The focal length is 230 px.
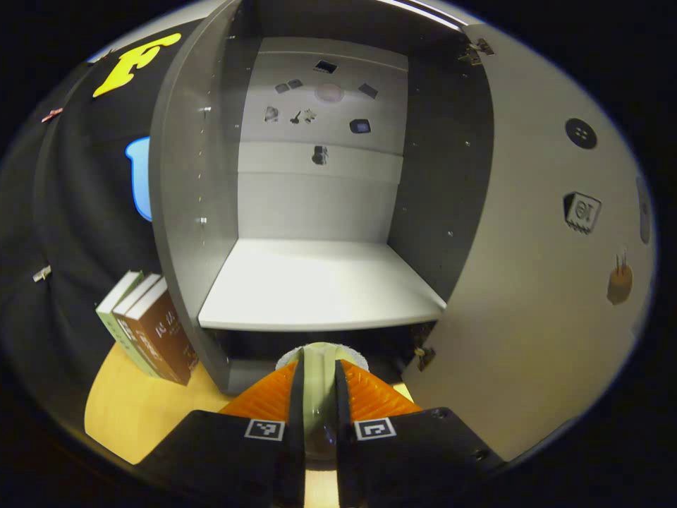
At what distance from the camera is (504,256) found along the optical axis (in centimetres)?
20.6

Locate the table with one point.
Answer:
(127, 416)

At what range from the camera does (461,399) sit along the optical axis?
216 millimetres

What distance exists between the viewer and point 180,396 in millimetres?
319

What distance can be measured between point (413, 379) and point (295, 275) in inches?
12.02

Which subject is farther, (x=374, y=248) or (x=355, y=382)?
(x=374, y=248)

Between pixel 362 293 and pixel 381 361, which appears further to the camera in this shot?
pixel 381 361

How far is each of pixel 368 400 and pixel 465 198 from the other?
1.022ft

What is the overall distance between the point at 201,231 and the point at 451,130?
417mm

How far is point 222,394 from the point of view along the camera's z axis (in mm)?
369

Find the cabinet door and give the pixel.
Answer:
[544, 283]

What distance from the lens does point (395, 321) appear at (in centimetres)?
28.5

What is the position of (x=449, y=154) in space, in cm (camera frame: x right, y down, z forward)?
(18.7, -18.5, 30.6)

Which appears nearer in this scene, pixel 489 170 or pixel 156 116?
pixel 156 116

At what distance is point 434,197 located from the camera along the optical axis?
14.28 inches

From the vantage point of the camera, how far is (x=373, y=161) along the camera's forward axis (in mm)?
458

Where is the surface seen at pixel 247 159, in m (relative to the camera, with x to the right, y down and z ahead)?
(-0.183, -0.224, 0.401)

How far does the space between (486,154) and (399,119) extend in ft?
0.945

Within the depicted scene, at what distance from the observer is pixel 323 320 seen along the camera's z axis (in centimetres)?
26.2
